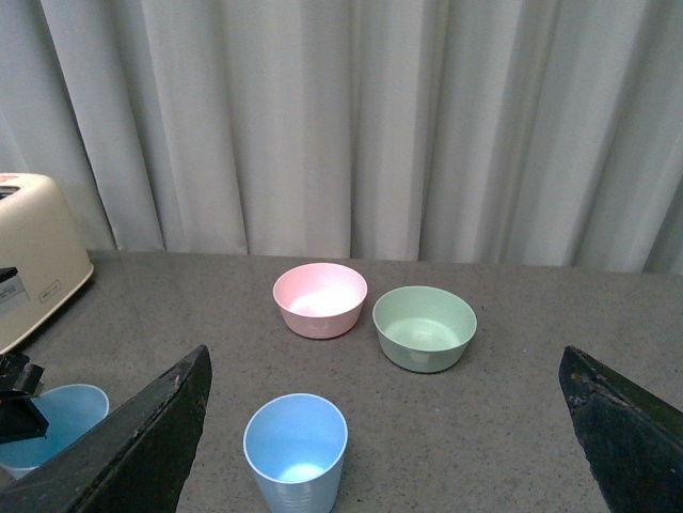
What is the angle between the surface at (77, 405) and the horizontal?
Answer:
Approx. 71°.
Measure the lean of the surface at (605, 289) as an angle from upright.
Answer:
Approx. 90°.
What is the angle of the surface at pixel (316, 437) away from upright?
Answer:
Approx. 7°.
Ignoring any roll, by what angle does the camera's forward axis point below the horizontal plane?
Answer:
Approx. 29°.
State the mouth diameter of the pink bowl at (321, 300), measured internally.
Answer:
Approx. 11.4 centimeters.
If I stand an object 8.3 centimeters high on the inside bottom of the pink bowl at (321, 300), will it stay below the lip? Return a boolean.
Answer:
False
